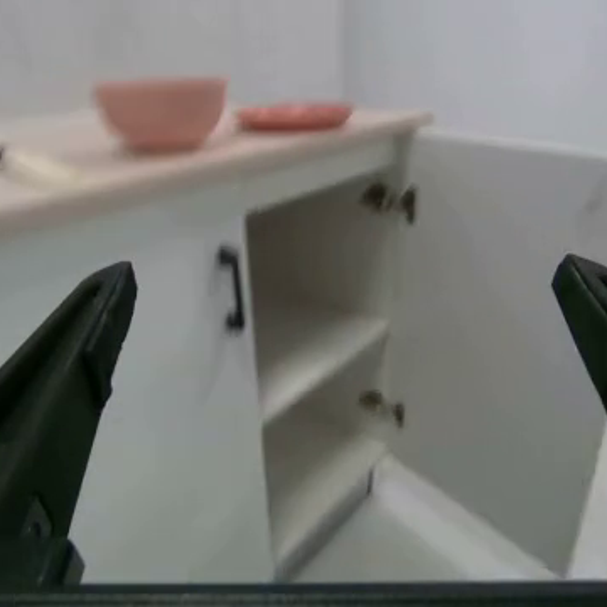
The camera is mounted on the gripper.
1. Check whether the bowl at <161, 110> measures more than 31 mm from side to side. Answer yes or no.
yes
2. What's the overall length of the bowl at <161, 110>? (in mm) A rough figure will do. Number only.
128
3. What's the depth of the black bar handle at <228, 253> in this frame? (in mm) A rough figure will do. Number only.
639
